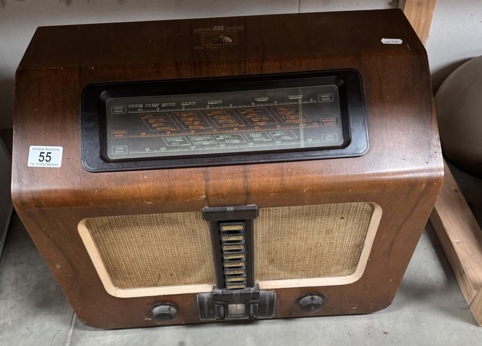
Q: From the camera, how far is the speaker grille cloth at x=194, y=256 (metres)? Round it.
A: Around 0.93 m.
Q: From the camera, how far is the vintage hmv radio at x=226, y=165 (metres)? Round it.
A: Around 0.82 m.
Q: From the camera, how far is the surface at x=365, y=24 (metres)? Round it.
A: Around 0.88 m.
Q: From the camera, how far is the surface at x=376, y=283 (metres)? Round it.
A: Around 0.98 m.
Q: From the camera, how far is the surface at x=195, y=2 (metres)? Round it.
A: Around 1.14 m.
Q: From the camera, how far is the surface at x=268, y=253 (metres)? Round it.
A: Around 0.94 m.
